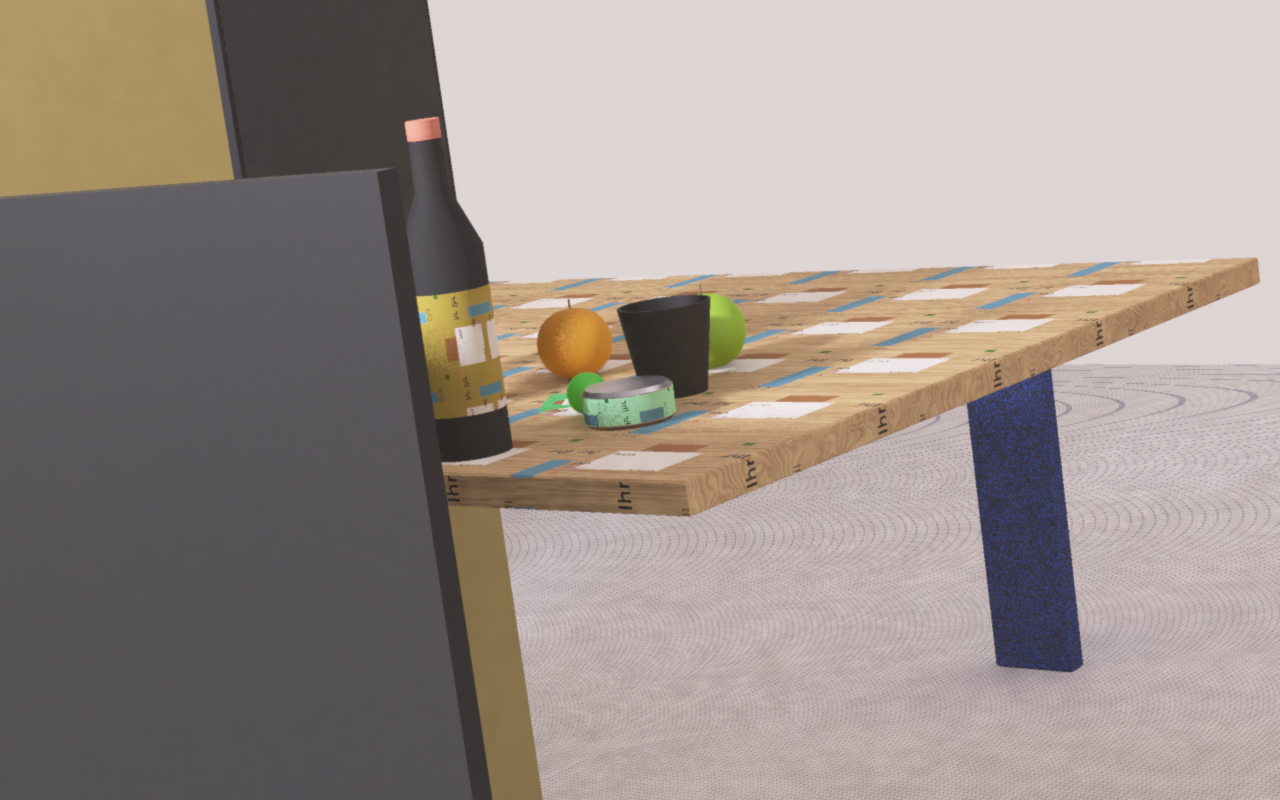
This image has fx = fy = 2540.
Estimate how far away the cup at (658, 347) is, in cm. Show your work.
Real size ≈ 7.7 cm
Opposite edges: (627, 347), (708, 347)
Size in the image = 708 − 627 = 81 px
Distance from the camera = focal length × real size / size in the image = 2540 × 7.7 / 81 = 241.5 cm
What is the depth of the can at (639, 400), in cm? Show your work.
Real size ≈ 8.3 cm
Opposite edges: (583, 409), (673, 396)
Size in the image = √((673 − 583)² + (409 − 396)²) = 91 px
Distance from the camera = focal length × real size / size in the image = 2540 × 8.3 / 91 = 231.7 cm
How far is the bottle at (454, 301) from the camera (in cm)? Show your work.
Real size ≈ 30.2 cm
Opposite edges: (427, 118), (478, 458)
Size in the image = √((478 − 427)² + (458 − 118)²) = 344 px
Distance from the camera = focal length × real size / size in the image = 2540 × 30.2 / 344 = 223.0 cm
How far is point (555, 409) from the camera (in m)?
2.45
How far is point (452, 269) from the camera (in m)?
2.22
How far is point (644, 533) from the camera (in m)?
5.91
